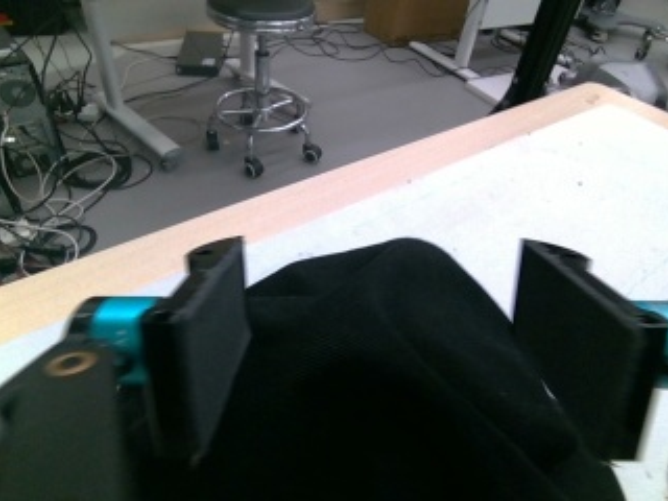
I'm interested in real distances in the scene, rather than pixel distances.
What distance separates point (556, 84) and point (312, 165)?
131.6 centimetres

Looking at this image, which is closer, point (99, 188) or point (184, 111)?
point (99, 188)

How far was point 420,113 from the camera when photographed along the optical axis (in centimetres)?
194.5

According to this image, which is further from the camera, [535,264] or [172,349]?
[535,264]

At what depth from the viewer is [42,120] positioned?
1.34 m

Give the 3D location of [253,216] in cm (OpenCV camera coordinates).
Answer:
(-7.2, -3.1, 40.6)

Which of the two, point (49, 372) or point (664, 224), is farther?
point (664, 224)

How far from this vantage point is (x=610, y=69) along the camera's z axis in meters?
1.83

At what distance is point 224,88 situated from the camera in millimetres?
1945

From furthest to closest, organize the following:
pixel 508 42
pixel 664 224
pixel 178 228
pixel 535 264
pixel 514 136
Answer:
pixel 508 42
pixel 514 136
pixel 664 224
pixel 178 228
pixel 535 264

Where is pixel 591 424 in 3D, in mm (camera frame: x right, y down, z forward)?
(45, 31, 79)

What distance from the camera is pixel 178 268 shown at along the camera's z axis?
0.34 meters

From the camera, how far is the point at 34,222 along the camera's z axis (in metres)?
1.25

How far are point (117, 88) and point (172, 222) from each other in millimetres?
614

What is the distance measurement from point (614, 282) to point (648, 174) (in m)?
0.21

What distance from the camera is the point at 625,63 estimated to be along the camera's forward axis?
6.053ft

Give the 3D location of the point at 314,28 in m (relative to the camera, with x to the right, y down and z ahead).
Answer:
(-0.114, -1.278, 2.597)

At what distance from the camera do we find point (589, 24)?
3002mm

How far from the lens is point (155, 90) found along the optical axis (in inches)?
74.06

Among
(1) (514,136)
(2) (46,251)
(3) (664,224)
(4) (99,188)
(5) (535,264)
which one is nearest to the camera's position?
(5) (535,264)

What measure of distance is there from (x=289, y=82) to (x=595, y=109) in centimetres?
164.1

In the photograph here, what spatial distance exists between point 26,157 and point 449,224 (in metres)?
1.38

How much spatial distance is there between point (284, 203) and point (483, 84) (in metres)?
2.06
